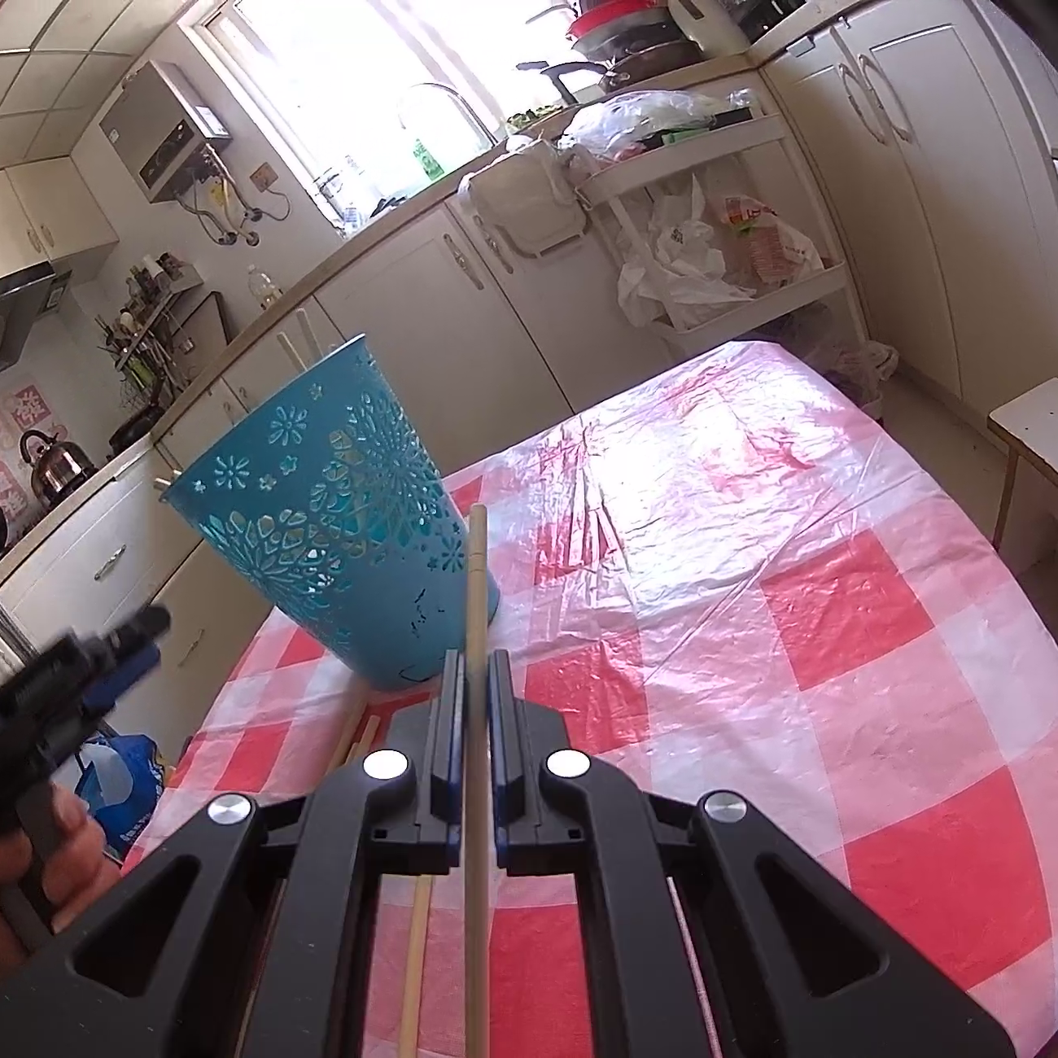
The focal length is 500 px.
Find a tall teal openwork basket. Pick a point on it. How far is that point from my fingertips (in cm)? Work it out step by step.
Where the fingertips would meet: at (481, 683), depth ≈ 12.9 cm
Tall teal openwork basket: at (321, 497), depth ≈ 20.2 cm
Ahead = object depth - fingertip depth = 20.2 - 12.9 = 7.3 cm
Right of the fingertips ≈ -6.6 cm
Down from the fingertips ≈ -5.6 cm
Distance = sqrt(ahead^2 + right^2 + down^2) = sqrt(7.3^2 + (-6.6)^2 + (-5.6)^2) = 11.3 cm
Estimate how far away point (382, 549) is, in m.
0.22
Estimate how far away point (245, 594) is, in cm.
148.3
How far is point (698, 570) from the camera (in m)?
0.21
